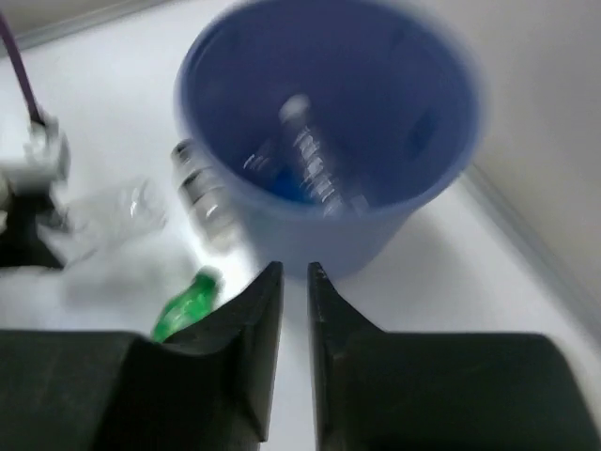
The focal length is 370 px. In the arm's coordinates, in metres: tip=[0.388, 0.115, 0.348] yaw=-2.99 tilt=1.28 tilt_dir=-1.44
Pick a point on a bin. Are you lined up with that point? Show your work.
Bin: pixel (376, 221)
Spot straight below the gripper: (288, 345)
Error right in the image ≈ 0.062 m
Error up in the image ≈ 0.069 m
Image right, in the arm's axes = (cos(yaw), sin(yaw)) = (cos(-2.99), sin(-2.99)) = (-0.989, -0.151)
Image up, in the arm's axes = (-sin(yaw), cos(yaw)) = (0.151, -0.989)
Move = error right * image right + error up * image up = 0.062 * (-0.989, -0.151) + 0.069 * (0.151, -0.989) = (-0.051, -0.078) m
Goal = tip + move = (0.388, 0.115) + (-0.051, -0.078) = (0.337, 0.037) m
Distance to move = sqrt((-0.051)^2 + (-0.078)^2) = 0.093 m
Lined up (within 0.02 m)? 0.093 >= 0.02, so no
